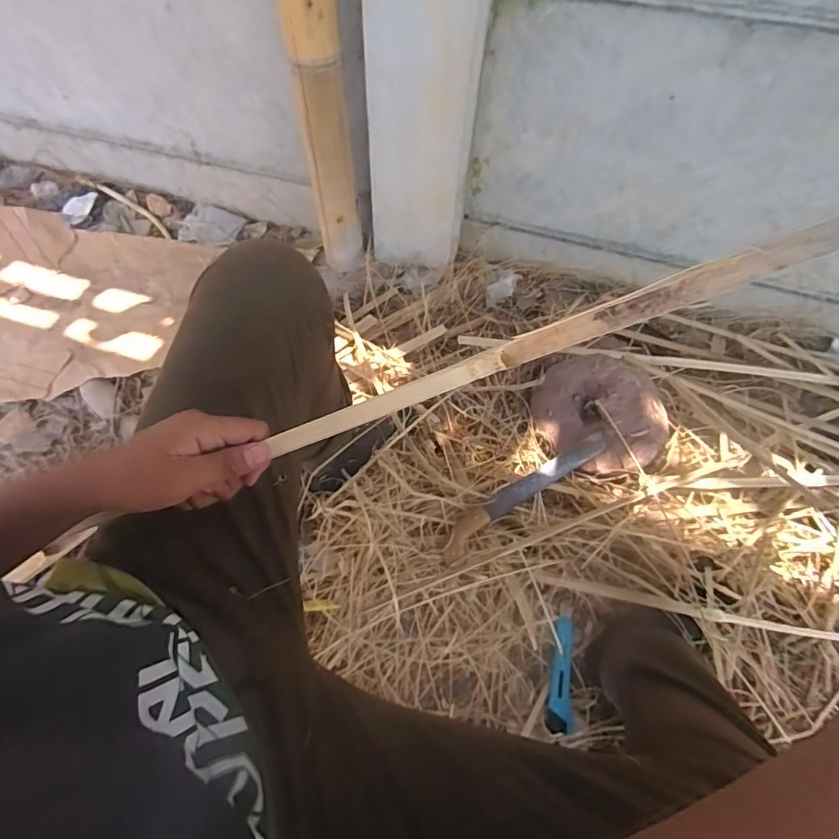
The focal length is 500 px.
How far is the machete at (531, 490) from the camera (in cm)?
77.2
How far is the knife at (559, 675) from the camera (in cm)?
68.0
